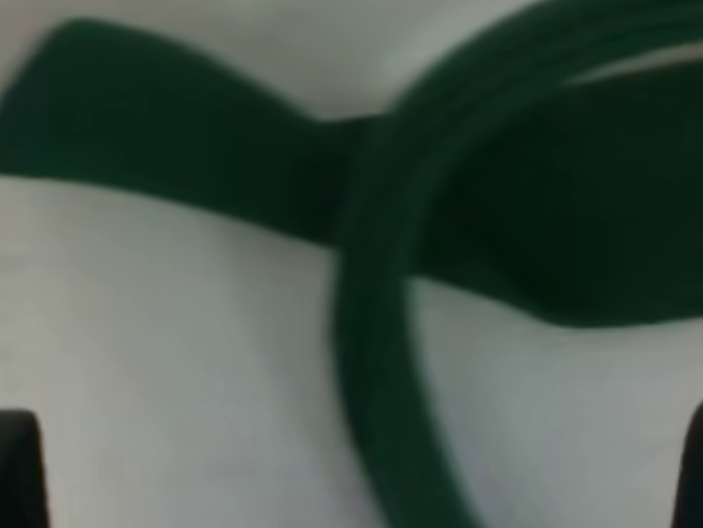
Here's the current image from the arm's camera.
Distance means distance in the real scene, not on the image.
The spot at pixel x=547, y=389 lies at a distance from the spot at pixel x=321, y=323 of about 47mm.
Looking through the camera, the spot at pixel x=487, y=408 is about 232mm away.
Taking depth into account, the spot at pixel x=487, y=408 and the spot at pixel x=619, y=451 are 28mm apart.
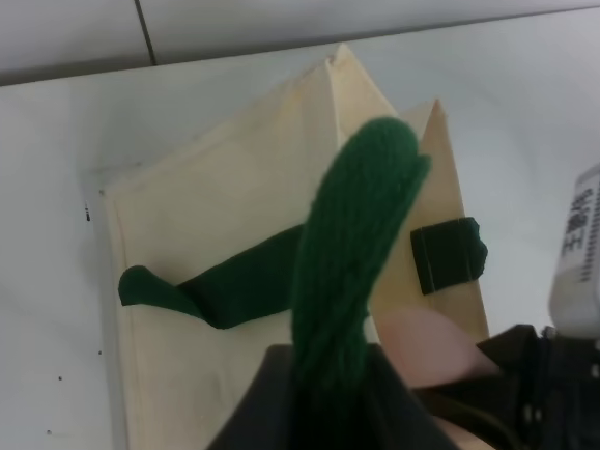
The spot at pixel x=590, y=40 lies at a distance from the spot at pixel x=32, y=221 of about 473mm.
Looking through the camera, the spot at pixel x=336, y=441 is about 98mm away.
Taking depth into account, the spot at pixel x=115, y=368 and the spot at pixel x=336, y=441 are 377mm apart.
